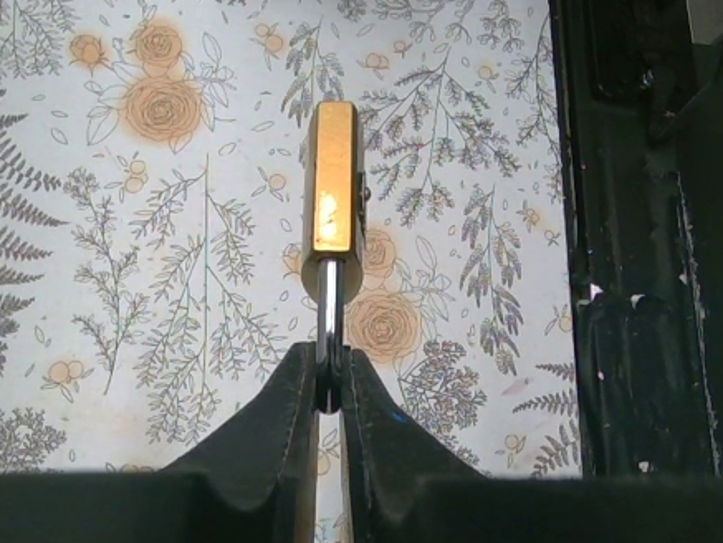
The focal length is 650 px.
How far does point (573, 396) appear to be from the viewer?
351 mm

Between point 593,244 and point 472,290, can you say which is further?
point 593,244

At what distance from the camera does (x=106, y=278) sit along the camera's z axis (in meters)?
0.328

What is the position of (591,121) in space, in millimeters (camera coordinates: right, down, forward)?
(141, -92, 405)

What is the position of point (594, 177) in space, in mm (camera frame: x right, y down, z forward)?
(140, -56, 395)

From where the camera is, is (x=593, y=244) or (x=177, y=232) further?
(x=593, y=244)

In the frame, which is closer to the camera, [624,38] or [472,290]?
[472,290]

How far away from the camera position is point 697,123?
0.417 metres

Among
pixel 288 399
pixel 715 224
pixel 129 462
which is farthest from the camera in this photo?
pixel 715 224

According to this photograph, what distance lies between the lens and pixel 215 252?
0.342 metres

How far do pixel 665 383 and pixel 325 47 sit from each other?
27.5 cm

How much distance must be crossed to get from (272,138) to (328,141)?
0.253 m

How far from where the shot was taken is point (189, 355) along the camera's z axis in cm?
32.4

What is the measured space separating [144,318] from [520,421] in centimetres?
20.2

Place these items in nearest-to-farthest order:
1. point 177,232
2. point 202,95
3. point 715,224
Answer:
point 177,232, point 202,95, point 715,224

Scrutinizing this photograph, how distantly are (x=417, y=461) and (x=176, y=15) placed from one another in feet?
1.187

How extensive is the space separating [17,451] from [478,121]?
0.305m

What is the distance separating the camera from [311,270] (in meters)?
0.121

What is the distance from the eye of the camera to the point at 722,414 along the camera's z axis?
1.190 feet

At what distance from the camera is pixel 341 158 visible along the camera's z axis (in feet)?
0.398

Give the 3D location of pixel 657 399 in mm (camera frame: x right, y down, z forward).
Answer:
(164, 71, 362)

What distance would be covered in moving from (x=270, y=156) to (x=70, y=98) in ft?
0.376

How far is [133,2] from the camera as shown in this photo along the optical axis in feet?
1.231
